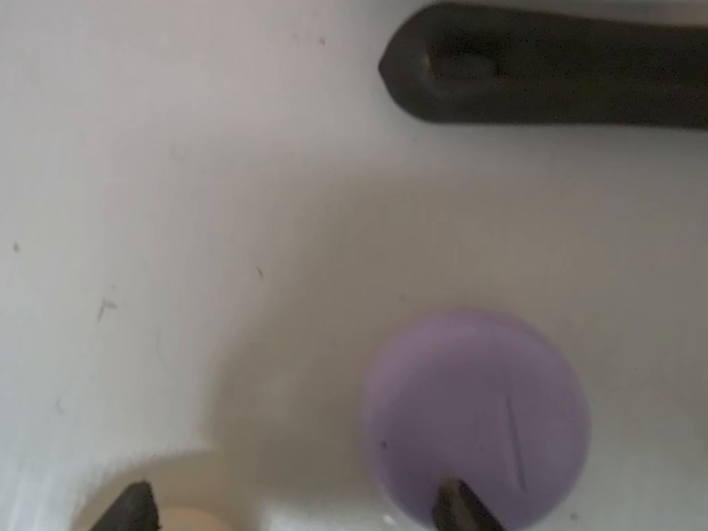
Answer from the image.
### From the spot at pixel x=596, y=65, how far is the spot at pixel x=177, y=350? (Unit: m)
0.120 m or so.

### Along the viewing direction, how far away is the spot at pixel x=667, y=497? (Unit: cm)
About 13.0 cm from the camera.

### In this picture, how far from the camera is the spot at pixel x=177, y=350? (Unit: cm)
It's roughly 11.5 cm from the lens.

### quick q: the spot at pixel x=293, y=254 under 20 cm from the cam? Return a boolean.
True

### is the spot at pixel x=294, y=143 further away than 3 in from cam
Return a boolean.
True

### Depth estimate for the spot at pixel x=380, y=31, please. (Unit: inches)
4.8 in, roughly.

